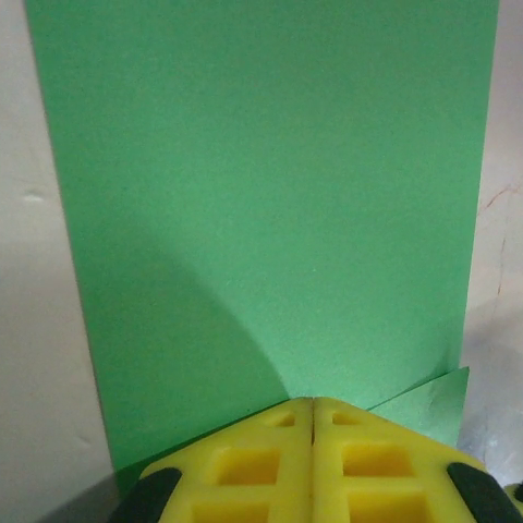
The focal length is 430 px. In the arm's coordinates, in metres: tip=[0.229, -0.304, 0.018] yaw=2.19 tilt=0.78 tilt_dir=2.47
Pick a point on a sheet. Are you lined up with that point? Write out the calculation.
Sheet: pixel (275, 208)
Going straight down, the gripper lands at: (306, 415)
Error right in the picture ~ -0.008 m
Error up in the picture ~ 0.047 m
Picture right, in the arm's axes = (cos(yaw), sin(yaw)) = (cos(2.19), sin(2.19)) = (-0.580, 0.814)
Picture up, in the arm's axes = (-sin(yaw), cos(yaw)) = (-0.814, -0.580)
Move = error right * picture right + error up * picture up = -0.008 * (-0.580, 0.814) + 0.047 * (-0.814, -0.580) = (-0.034, -0.034) m
Target = tip + move = (0.229, -0.304) + (-0.034, -0.034) = (0.195, -0.338) m
Length of the move = sqrt((-0.034)**2 + (-0.034)**2) = 0.048 m
Lined up (within 0.02 m)? 0.048 >= 0.02, so no
